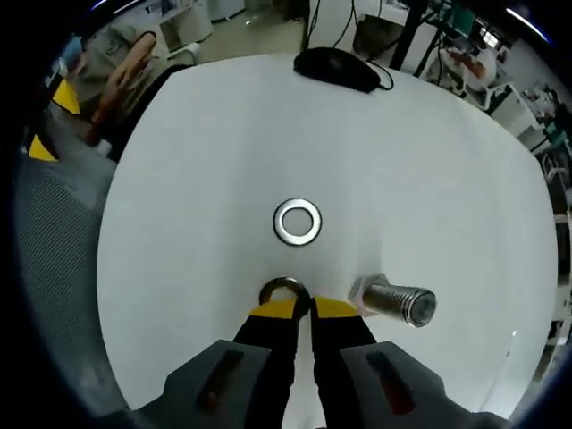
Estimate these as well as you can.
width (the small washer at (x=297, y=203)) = 3.6 cm
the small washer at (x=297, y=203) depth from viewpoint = 14.6 cm
